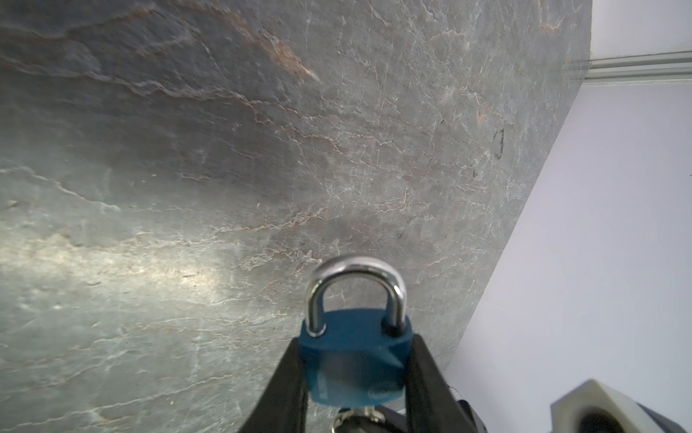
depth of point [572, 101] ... 0.50 meters
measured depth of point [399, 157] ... 0.22 meters
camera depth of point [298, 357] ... 0.08 meters
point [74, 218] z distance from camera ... 0.10 meters
